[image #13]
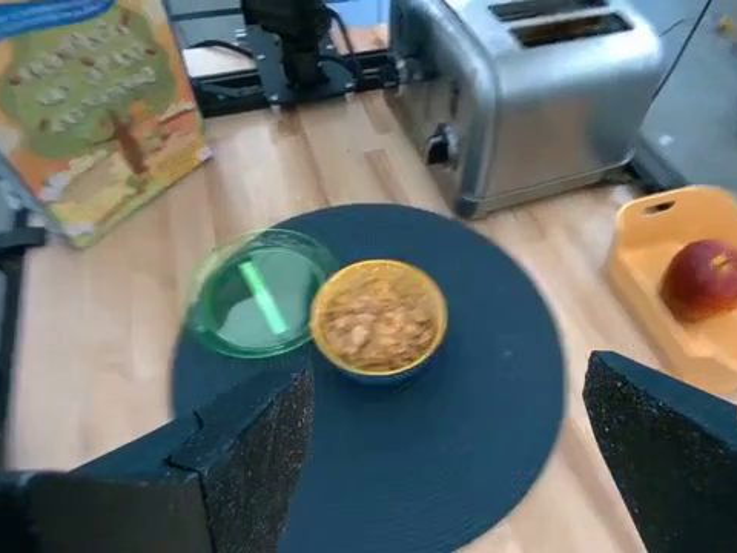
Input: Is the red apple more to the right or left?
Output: Right.
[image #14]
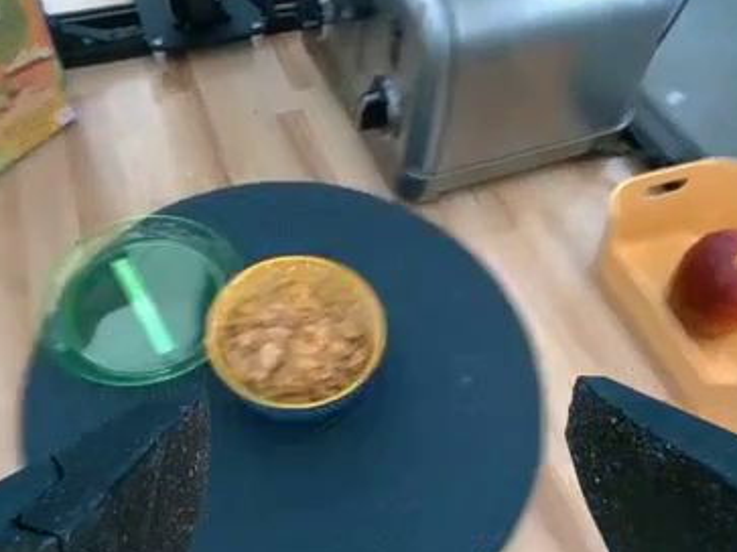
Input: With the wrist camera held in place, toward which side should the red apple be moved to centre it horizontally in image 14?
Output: Left.
